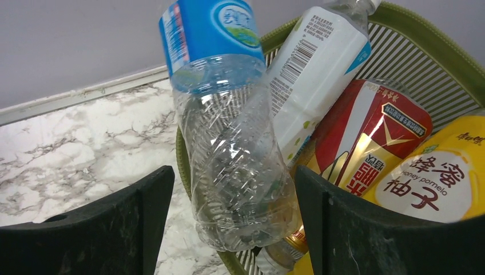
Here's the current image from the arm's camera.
Q: Give the straight-line distance between the olive-green plastic bin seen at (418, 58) and the tool tip. Answer in a sentence.
A: The gap is 21.1 cm.
Q: Does the blue label seen at (207, 28) appear on the left or right relative to the tool tip? Tell me briefly.
A: Left!
Q: How big is the sideways gap from the hand to the blue-labelled bottle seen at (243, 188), and which way? Tell me briefly.
A: 0.6 cm to the right, approximately.
Q: What is the depth gap between the gripper fingertips and the blue label seen at (207, 28), along the approach direction only? Tell me briefly.
A: Roughly 5.7 cm ahead of the tips.
